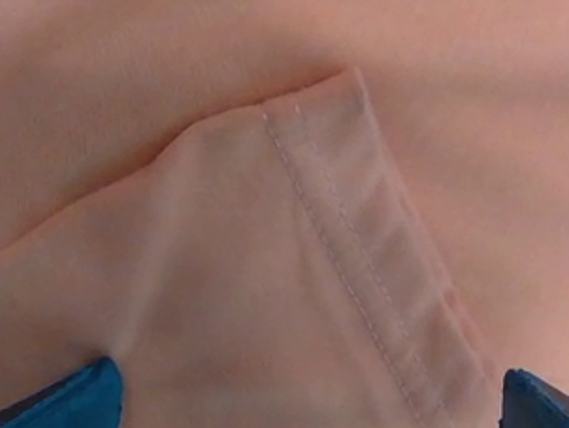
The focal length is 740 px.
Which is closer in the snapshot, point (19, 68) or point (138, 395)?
point (19, 68)

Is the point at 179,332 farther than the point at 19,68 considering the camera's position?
Yes

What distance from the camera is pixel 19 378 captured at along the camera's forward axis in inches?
5.68

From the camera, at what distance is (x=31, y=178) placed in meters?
0.137

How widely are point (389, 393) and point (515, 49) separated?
0.271ft

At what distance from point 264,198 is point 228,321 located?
0.090 ft

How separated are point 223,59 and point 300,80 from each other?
0.62 inches

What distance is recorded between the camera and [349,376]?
0.549ft

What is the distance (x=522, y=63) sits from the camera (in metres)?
0.162

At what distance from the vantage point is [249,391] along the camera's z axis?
0.161 m

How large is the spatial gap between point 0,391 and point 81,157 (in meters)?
0.048

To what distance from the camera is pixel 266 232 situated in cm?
15.2

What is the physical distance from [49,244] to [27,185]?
1.1 cm

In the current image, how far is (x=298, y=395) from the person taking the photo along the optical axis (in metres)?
0.165

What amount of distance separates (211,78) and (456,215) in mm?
64

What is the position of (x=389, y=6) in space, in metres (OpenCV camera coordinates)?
(0.021, -0.040, 0.148)

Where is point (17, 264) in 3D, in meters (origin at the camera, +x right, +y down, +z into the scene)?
(-0.049, 0.010, 0.139)

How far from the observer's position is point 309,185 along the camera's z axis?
151 mm

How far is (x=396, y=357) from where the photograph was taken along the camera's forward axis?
0.558 ft

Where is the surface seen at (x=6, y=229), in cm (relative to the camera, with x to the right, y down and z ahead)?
(-5.0, 0.3, 13.8)
